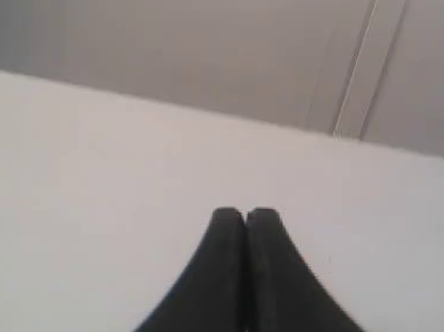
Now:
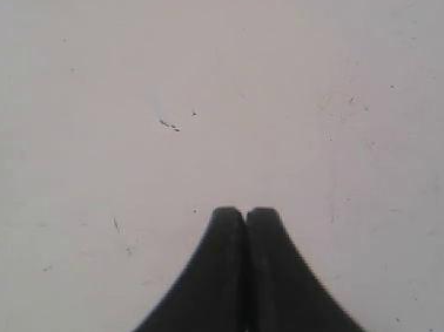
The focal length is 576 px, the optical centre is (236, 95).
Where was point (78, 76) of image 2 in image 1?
out of view
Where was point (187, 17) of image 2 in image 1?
[125, 279]
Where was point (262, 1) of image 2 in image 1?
hidden
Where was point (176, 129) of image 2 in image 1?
out of view
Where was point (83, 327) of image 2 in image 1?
out of view
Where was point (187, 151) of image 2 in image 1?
out of view
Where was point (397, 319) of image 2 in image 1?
out of view
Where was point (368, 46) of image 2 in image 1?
out of view
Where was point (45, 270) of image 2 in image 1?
out of view
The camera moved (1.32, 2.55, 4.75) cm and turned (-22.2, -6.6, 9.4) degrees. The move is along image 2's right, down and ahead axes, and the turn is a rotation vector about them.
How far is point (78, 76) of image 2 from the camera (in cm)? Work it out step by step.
Same point in image 1: out of view, so can't triangulate
Depth by eye ≈ 34.9 cm
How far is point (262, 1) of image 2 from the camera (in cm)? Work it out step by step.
Same point in image 1: hidden, so can't triangulate
Depth by eye ≈ 41.7 cm
